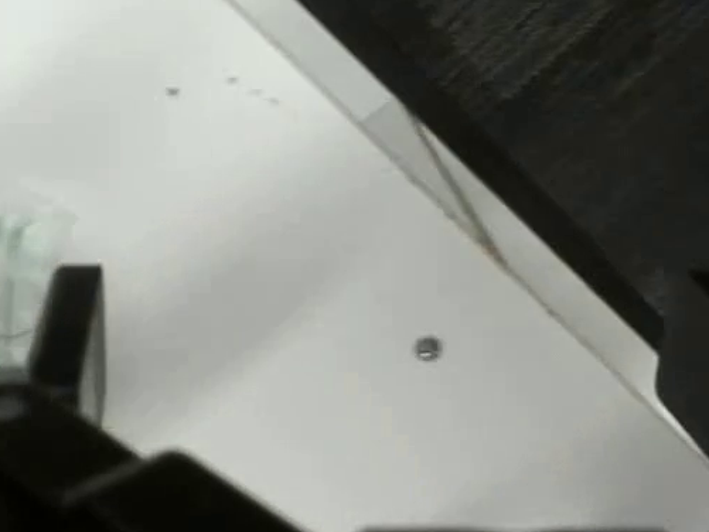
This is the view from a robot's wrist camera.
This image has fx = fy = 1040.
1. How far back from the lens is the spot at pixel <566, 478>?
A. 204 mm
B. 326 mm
B
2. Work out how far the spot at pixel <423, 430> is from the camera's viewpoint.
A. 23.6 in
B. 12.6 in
B
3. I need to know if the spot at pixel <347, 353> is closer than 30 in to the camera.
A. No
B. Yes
B
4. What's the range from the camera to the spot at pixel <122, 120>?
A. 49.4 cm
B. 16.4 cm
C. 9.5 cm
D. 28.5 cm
D
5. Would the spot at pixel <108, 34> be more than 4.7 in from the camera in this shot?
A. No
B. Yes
B
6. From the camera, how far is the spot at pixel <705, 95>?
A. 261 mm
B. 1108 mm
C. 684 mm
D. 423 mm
B
